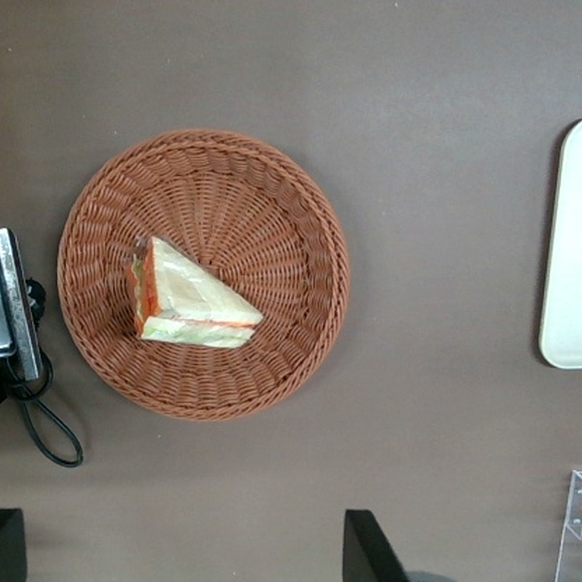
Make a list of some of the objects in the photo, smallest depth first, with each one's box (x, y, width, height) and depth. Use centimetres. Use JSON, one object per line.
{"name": "wrapped sandwich", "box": [129, 236, 134, 112], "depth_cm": 48.9}
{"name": "brown wicker basket", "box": [57, 130, 293, 290], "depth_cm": 55.8}

